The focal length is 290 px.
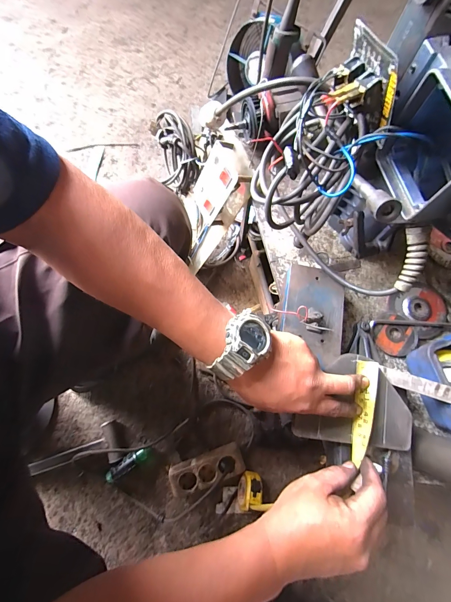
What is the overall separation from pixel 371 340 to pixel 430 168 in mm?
230

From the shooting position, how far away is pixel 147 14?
105.0 centimetres

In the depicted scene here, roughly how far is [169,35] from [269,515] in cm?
139.8

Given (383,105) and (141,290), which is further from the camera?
(383,105)

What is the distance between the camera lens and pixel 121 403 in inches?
27.19

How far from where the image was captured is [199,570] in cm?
26.0

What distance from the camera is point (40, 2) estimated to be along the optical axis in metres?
1.058

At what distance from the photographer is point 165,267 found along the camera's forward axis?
275 mm

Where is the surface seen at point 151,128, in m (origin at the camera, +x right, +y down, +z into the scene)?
(-0.150, -0.350, 0.595)

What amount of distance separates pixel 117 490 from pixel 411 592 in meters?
0.633

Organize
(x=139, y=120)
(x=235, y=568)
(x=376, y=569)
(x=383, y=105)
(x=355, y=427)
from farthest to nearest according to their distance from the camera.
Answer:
1. (x=139, y=120)
2. (x=376, y=569)
3. (x=355, y=427)
4. (x=383, y=105)
5. (x=235, y=568)

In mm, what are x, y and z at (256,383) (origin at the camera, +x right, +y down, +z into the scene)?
(32, 85, 304)

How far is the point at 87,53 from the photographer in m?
0.996

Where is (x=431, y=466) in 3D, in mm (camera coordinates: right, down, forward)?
(240, 193, 341)

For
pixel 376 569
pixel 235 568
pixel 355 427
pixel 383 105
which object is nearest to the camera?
pixel 235 568

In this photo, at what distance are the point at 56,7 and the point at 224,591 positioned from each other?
1.643 meters

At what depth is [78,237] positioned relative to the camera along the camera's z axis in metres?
0.243

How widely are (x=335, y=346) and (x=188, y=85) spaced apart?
1.017 m

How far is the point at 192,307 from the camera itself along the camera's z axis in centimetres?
28.2

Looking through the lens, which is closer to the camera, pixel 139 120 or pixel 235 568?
pixel 235 568

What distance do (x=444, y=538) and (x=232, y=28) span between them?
152.1 cm

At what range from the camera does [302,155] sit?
0.329m
